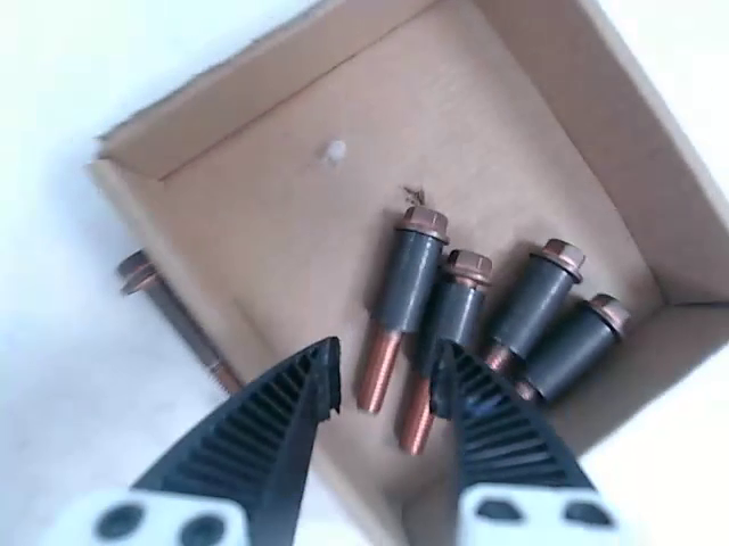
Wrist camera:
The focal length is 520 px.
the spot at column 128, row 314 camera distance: 7.7 inches.
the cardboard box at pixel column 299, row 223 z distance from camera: 7.9 inches.
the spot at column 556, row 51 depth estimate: 7.6 inches.
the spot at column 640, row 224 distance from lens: 8.2 inches.
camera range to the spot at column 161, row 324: 7.7 inches.
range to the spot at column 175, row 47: 7.8 inches.
